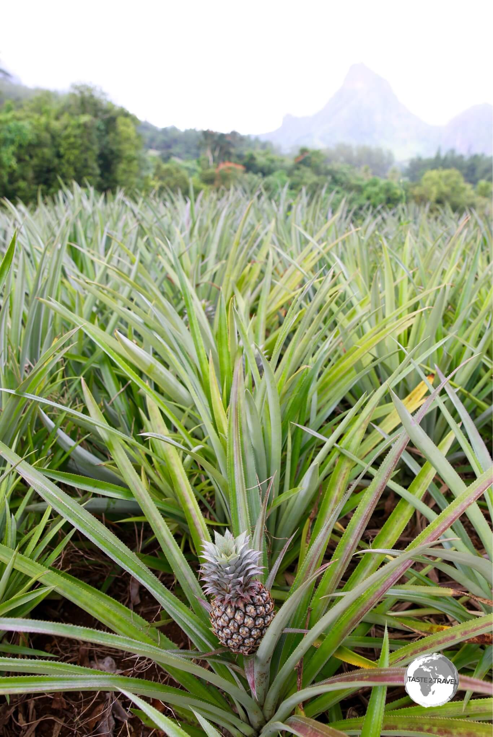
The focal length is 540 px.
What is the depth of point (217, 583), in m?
1.002
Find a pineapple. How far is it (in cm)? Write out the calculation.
Position in the image: (235, 593)
Edges: (226, 530), (249, 654)
Apparent size = sqrt((249 - 226)**2 + (654 - 530)**2) = 126 px
True size ~ 22.9 cm
Depth = focal length * true size / apparent size = 540 * 22.9 / 126 = 98.1 cm
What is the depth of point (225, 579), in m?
0.980
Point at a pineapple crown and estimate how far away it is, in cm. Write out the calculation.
Position in the image: (230, 567)
Edges: (226, 530), (235, 602)
Apparent size = sqrt((235 - 226)**2 + (602 - 530)**2) = 73 px
True size ~ 13.1 cm
Depth = focal length * true size / apparent size = 540 * 13.1 / 73 = 96.9 cm
